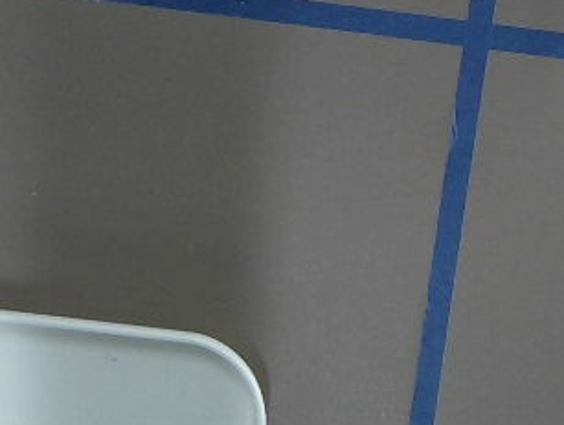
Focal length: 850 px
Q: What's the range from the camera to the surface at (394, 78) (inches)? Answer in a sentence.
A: It's roughly 12.9 inches from the lens.
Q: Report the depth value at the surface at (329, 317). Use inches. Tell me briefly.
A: Approximately 13.7 inches.
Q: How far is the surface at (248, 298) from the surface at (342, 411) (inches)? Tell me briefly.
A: Straight line: 2.4 inches.
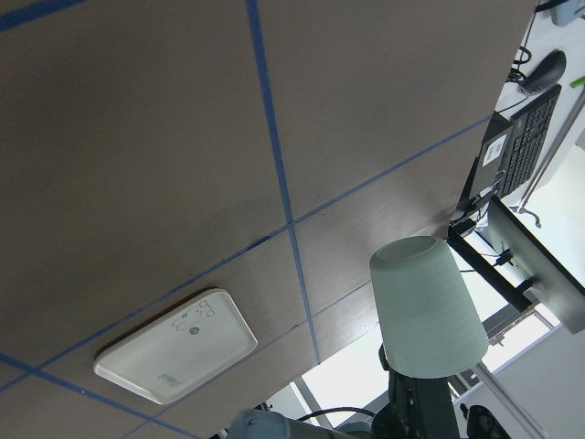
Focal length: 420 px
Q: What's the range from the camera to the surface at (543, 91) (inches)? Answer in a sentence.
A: It's roughly 37.8 inches from the lens.
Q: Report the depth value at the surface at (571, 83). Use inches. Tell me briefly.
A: Approximately 41.0 inches.
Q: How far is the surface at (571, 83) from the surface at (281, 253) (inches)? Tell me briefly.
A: Straight line: 34.8 inches.
